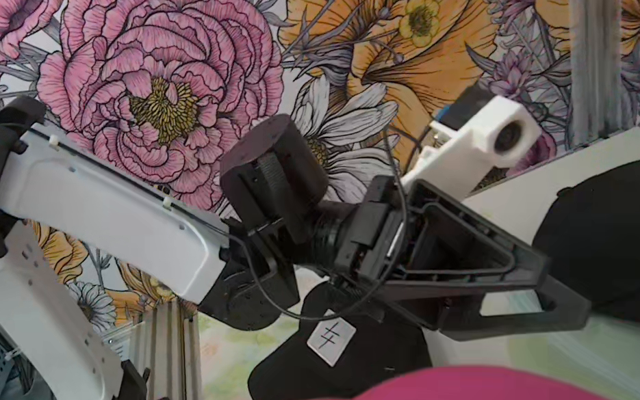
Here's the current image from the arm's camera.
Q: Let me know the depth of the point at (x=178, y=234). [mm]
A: about 332 mm
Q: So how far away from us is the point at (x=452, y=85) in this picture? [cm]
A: about 73.1 cm
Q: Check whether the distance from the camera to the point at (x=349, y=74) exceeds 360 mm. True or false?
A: true
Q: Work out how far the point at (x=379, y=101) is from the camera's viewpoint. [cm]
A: about 71.2 cm
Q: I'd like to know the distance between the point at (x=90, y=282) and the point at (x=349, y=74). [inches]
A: about 20.0 in
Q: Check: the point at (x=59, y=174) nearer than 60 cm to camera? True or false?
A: true
